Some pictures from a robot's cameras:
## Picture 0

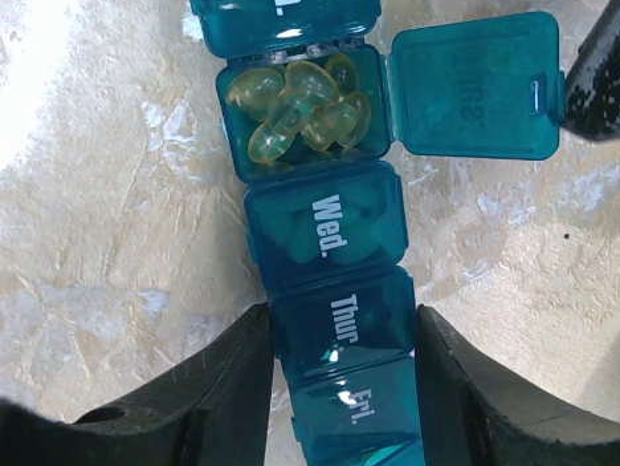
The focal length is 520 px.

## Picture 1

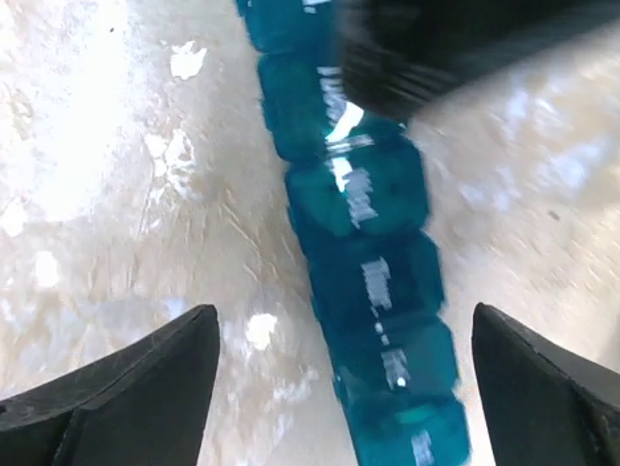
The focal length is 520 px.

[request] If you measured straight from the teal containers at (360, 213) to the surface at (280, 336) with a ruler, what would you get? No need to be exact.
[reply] Roughly 57 mm in a straight line.
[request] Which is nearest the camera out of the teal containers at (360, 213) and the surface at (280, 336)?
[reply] The teal containers at (360, 213) is closer to the camera.
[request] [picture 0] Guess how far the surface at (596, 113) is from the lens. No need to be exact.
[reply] Looks like 99 mm.
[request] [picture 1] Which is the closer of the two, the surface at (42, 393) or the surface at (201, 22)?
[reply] That's the surface at (42, 393).
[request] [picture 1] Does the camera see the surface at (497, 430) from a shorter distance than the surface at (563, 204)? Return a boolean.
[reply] true
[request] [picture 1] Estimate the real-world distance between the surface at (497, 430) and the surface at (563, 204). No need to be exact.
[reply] It's about 93 mm.
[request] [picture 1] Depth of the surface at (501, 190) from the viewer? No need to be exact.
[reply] About 174 mm from the camera.
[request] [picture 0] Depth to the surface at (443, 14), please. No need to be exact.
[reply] Depth: 141 mm.
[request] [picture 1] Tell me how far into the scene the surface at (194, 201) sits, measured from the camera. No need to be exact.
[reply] 164 mm, roughly.
